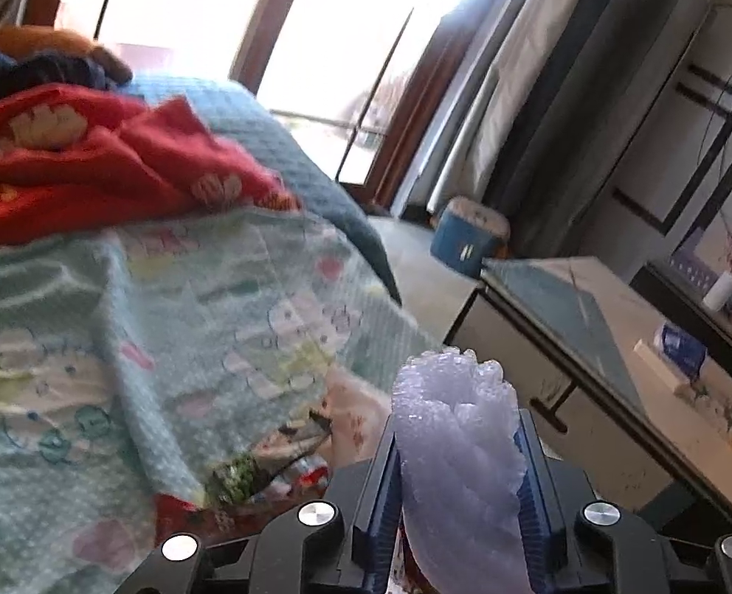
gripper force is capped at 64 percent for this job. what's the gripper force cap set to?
the gripper force is capped at 64 percent.
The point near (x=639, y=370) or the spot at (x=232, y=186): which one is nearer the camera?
the spot at (x=232, y=186)
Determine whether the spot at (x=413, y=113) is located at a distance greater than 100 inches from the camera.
no
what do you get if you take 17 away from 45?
45 minus 17 is 28.
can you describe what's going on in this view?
a dark gripper is holding a piece of white, foam-like packing material in a bedroom. behind it there's a bed with a pale green cartoon-print cover and a red blanket, with some crumpled packaging lying nearby. a cabinet stands on the right, and bright light comes in through the glass at the back.
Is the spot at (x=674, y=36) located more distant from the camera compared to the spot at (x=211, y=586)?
yes
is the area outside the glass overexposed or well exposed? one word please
overexposed
